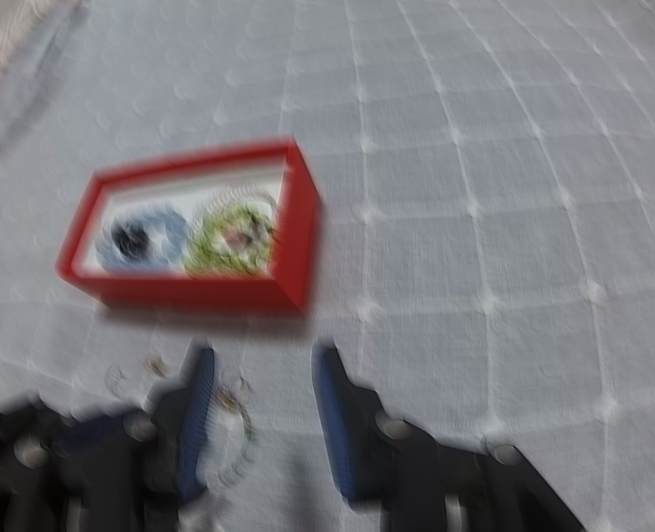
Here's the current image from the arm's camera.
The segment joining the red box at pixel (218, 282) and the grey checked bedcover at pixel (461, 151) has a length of 20 centimetres.
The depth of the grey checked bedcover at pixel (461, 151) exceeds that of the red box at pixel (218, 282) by 7 centimetres.
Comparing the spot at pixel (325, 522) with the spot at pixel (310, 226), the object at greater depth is the spot at pixel (310, 226).
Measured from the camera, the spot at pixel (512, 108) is 27 centimetres away.
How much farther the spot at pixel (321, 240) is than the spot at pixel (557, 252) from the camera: 5 centimetres.
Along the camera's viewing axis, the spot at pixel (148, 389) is 22 centimetres out.
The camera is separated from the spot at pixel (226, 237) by 22 centimetres.
